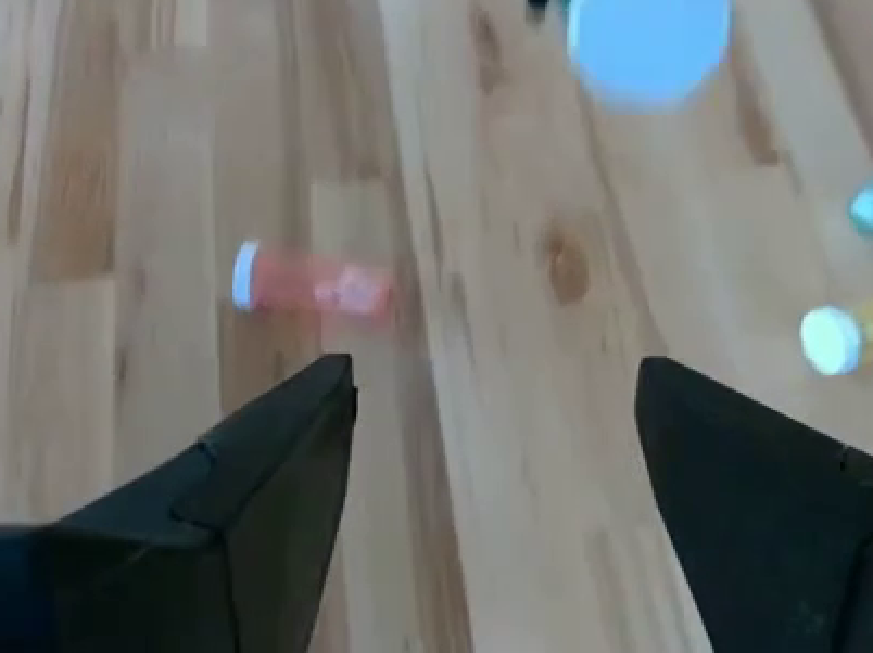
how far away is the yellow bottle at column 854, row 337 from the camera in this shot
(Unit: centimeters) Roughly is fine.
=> Approximately 27 cm.
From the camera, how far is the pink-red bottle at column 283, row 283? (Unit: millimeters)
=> The pink-red bottle at column 283, row 283 sits about 301 mm away.
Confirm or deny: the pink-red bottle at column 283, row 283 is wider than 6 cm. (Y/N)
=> N
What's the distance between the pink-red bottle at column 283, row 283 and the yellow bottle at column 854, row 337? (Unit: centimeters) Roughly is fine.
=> 23 cm
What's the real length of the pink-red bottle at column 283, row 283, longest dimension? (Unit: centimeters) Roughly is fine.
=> 6 cm or so.
